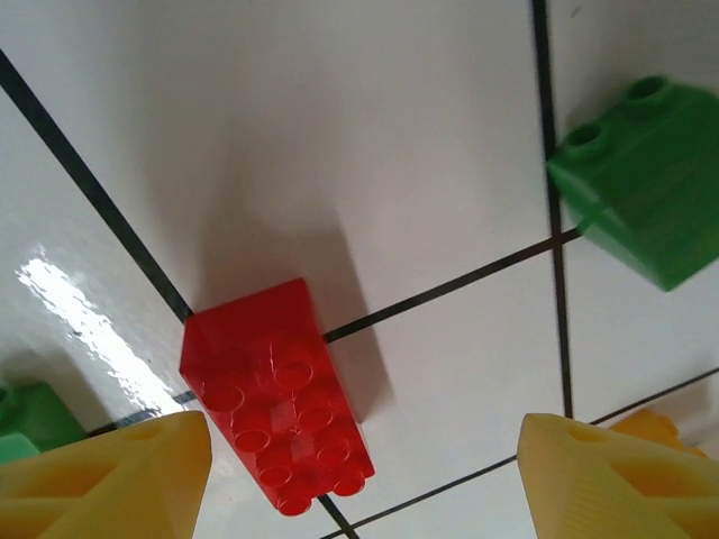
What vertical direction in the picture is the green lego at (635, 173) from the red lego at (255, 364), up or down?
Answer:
up
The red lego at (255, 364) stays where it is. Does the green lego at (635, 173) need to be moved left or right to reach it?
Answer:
left
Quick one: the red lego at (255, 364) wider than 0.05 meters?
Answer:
no
